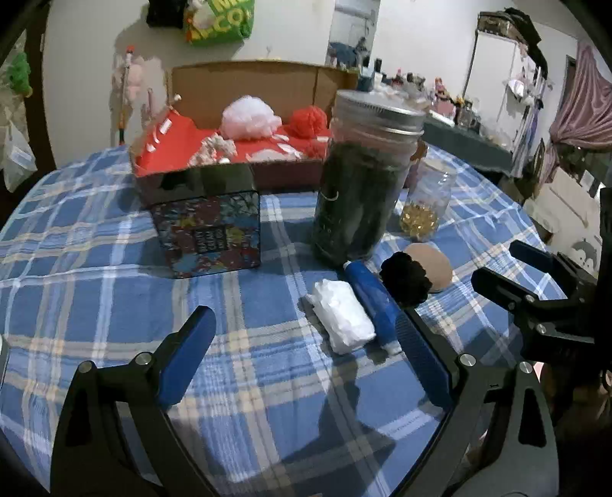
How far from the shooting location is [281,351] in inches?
5.13

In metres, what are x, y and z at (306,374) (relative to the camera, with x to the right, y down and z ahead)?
(0.001, 0.075, 0.121)

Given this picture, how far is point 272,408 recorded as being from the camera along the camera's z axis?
10.3cm

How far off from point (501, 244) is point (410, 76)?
4.755 ft

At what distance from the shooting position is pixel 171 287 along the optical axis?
14.9 cm

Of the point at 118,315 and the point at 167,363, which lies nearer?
the point at 167,363

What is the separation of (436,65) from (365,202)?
1924 millimetres

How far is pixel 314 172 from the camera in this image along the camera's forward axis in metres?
0.24

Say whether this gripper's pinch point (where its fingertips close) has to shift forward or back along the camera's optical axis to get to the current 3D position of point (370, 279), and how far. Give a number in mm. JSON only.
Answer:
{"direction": "forward", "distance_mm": 30}

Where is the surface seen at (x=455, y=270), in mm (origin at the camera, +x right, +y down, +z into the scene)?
(151, 26, 200)

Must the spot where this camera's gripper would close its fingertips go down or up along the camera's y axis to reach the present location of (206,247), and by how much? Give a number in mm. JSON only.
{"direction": "up", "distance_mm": 32}

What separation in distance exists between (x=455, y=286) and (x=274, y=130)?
0.35 m

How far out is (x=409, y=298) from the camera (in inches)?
6.06

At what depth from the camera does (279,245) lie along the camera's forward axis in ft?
0.64

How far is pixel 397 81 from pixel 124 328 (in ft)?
5.01

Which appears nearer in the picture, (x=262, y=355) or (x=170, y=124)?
(x=262, y=355)

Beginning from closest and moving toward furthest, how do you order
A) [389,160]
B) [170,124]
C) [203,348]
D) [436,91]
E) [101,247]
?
[203,348], [389,160], [101,247], [170,124], [436,91]

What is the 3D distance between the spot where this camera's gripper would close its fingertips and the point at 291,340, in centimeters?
2.6

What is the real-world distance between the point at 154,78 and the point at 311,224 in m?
1.27

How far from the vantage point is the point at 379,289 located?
152 millimetres

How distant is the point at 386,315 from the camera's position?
136 millimetres

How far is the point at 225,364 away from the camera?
118 mm

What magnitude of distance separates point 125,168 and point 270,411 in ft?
1.17

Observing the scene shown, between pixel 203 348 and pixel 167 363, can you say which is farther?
pixel 203 348

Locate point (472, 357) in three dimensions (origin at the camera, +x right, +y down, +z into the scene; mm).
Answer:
(61, 41, 62)

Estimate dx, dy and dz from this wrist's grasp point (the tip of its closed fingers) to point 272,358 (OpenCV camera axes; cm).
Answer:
(-1.8, 3.2, -0.4)

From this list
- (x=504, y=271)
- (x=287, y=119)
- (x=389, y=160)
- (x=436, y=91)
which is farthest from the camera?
(x=436, y=91)
